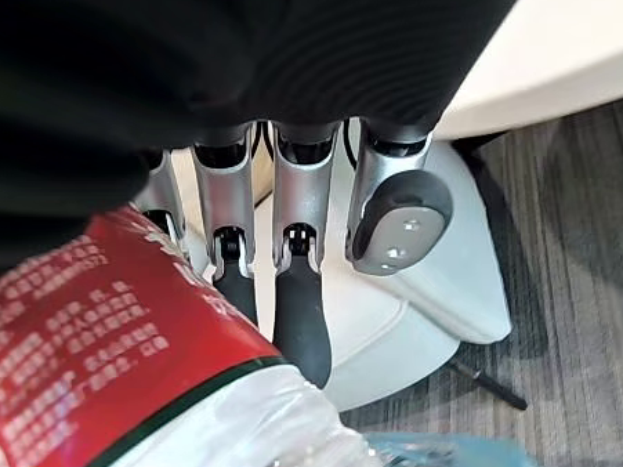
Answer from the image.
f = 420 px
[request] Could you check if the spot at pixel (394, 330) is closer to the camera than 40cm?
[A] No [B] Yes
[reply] A
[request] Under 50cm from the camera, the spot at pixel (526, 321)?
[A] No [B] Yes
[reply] A
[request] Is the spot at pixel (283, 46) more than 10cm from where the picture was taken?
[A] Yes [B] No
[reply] B
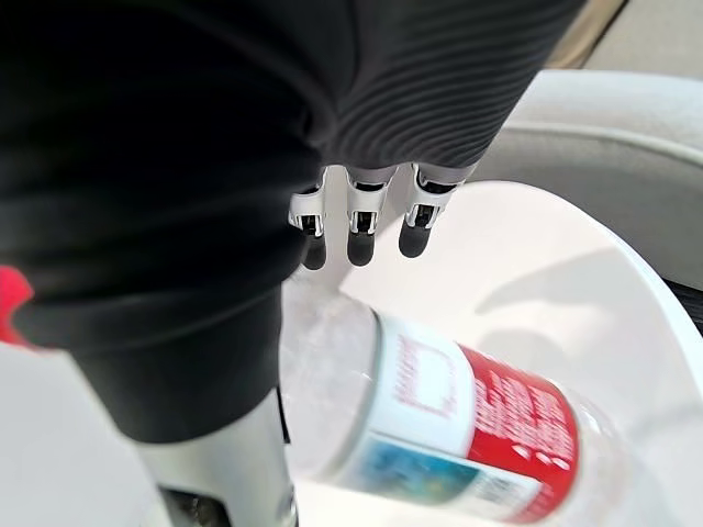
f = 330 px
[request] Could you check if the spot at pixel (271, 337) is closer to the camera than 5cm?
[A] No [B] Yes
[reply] A
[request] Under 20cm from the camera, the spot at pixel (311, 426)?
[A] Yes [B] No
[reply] A
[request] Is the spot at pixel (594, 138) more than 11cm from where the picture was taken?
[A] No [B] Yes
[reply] B
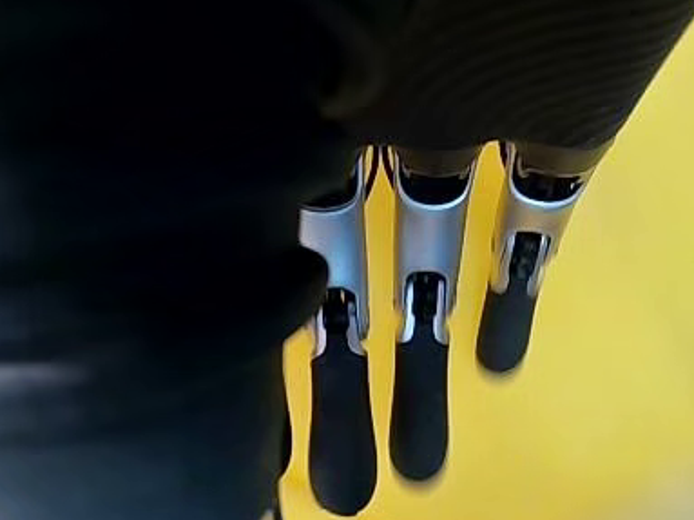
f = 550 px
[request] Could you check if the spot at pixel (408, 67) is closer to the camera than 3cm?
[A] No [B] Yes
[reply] A
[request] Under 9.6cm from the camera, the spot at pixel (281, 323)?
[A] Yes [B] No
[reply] A
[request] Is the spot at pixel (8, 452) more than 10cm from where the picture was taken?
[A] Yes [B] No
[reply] B
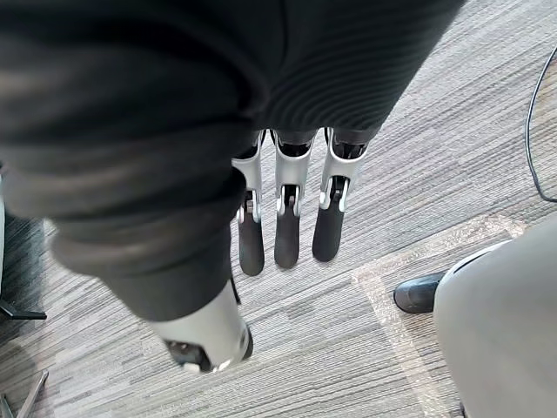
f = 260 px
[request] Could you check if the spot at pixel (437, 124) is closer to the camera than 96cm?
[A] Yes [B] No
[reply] A
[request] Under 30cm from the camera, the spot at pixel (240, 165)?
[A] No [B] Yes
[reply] B
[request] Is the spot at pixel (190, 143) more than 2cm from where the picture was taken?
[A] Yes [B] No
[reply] A
